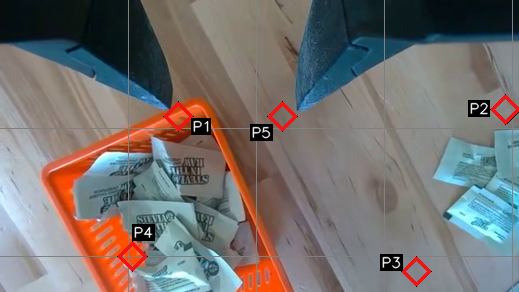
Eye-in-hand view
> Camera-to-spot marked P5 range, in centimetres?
Around 20.5 centimetres.
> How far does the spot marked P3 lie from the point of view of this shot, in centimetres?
Around 21.9 centimetres.
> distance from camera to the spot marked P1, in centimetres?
Around 15.3 centimetres.
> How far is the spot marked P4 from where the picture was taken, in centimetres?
Around 19.2 centimetres.
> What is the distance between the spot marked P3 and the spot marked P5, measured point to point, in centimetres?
Around 17.2 centimetres.
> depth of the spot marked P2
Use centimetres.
Around 19.9 centimetres.
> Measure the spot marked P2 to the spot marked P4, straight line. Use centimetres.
Around 30.1 centimetres.
